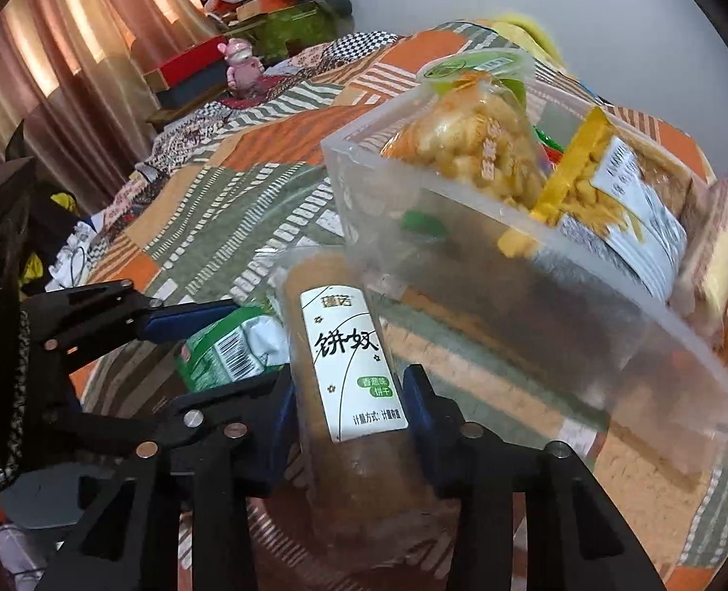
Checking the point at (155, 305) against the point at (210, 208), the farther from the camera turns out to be the point at (210, 208).
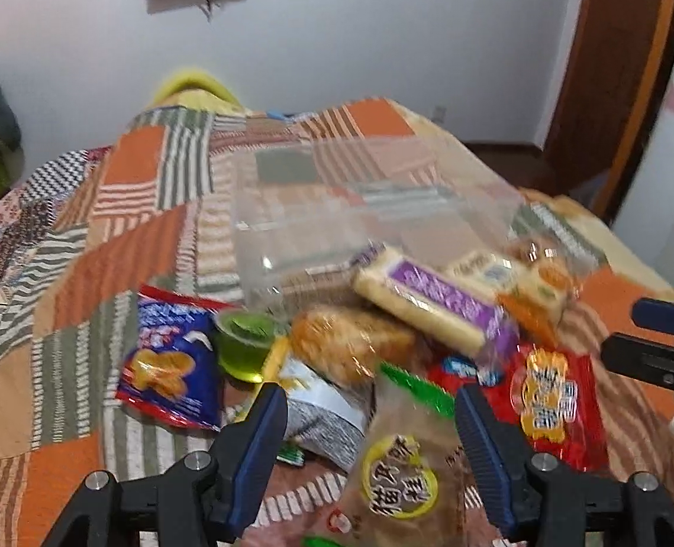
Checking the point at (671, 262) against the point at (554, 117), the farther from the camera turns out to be the point at (554, 117).
